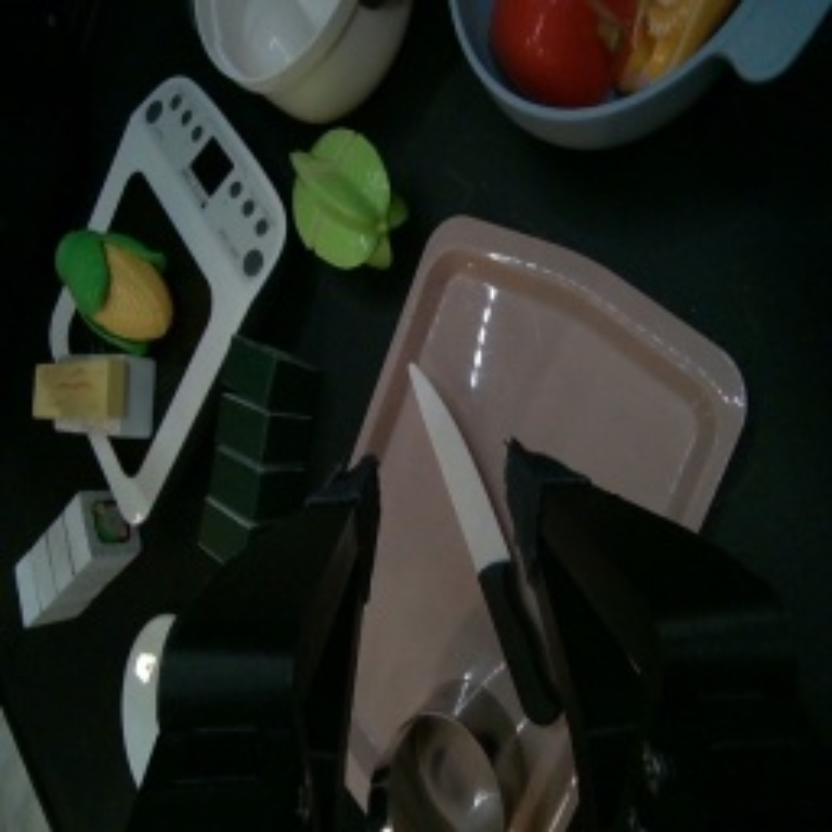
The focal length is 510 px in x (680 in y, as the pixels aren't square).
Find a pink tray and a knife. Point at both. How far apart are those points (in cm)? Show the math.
Pink tray: at (531, 339), depth ≈ 21.4 cm
Knife: at (485, 544), depth ≈ 21.4 cm
Gap in the image plane ≈ 6.7 cm
Depth gap = 21.4 - 21.4 = 0.0 cm
Total distance = √(gap in the image plane² + depth gap²) = √(6.7² + 0.0²) = 6.7 cm
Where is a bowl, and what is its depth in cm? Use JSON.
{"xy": [316, 63], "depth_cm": 23.7}
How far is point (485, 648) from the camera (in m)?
0.214
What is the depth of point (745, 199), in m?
0.182
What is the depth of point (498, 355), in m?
0.220
